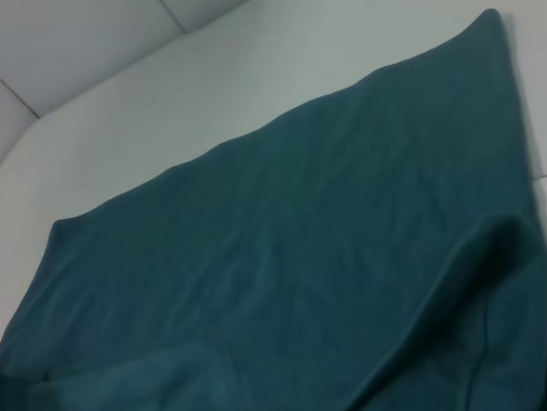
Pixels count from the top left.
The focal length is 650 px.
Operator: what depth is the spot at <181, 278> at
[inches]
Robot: 21.1 in
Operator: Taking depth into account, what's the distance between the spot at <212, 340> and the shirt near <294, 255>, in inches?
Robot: 3.2 in
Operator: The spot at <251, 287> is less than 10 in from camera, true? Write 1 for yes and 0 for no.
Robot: 0
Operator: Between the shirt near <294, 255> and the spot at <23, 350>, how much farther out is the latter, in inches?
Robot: 5.5 in
